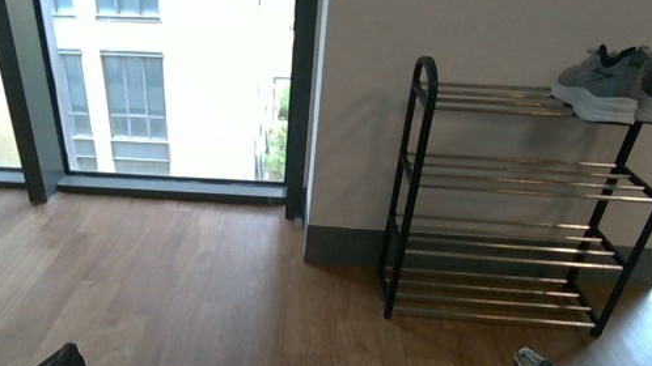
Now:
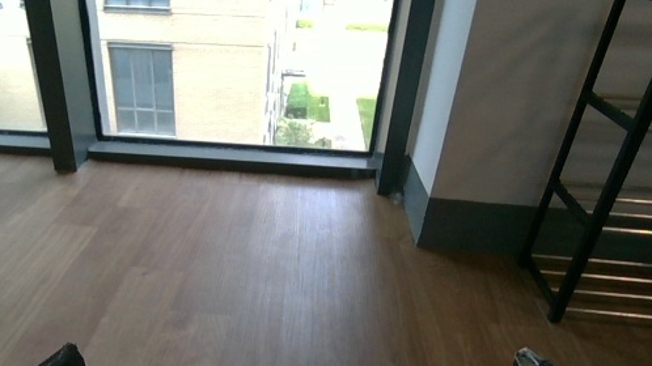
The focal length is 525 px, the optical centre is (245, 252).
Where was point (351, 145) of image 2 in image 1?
hidden
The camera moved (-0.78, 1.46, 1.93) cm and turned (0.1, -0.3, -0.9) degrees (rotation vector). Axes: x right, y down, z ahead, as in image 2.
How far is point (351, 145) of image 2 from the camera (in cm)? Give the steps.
Match in image 1: hidden, so can't triangulate
Depth ≈ 151.8 cm
